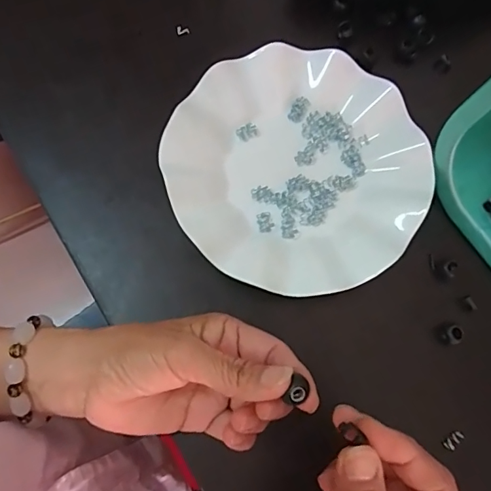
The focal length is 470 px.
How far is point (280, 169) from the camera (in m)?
0.32
